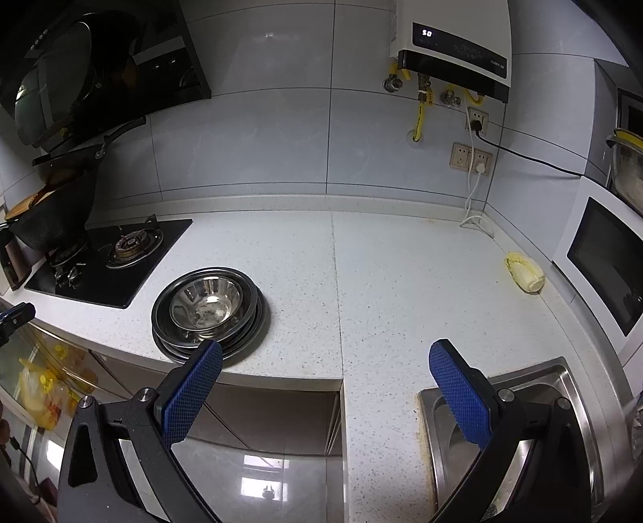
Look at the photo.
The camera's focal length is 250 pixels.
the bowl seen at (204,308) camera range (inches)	15.0
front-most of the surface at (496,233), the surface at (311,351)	surface at (311,351)
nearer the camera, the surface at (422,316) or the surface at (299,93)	surface at (422,316)
